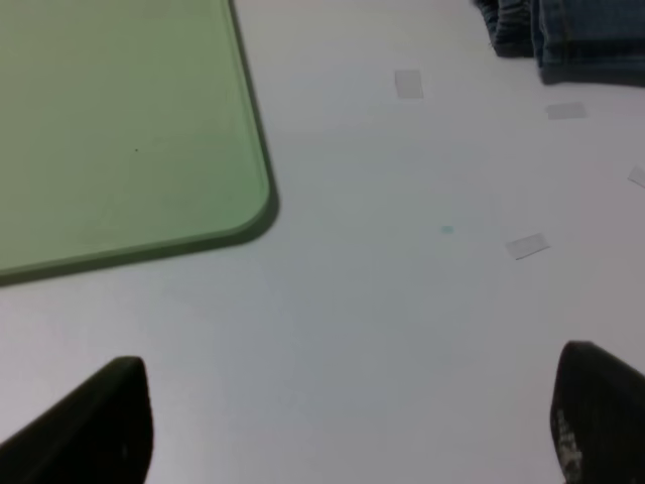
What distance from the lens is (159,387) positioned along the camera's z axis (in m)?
0.33

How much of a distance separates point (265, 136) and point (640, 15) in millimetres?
281

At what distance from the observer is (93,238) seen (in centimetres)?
37.8

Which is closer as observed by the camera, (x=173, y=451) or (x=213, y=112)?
(x=173, y=451)

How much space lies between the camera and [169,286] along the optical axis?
1.198 feet

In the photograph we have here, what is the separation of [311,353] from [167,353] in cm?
8.1

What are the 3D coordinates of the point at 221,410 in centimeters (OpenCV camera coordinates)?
(-5.3, 9.1, 32.9)

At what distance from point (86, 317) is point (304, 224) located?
140 mm

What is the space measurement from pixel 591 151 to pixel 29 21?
0.42 meters

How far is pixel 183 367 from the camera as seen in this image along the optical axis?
0.34 metres

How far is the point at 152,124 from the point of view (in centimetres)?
42.6

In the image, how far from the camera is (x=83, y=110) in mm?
430

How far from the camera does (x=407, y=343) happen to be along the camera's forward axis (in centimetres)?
35.2

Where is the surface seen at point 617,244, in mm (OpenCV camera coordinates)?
(187, 2, 390)

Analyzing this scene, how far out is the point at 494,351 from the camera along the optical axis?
1.151 ft

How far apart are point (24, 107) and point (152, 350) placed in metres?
0.21

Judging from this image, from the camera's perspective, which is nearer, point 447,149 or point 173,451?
point 173,451

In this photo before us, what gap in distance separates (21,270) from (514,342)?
29.1 cm

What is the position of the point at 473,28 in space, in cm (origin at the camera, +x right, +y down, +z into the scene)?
(12.1, -16.8, 48.9)

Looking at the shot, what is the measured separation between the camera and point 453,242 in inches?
15.22
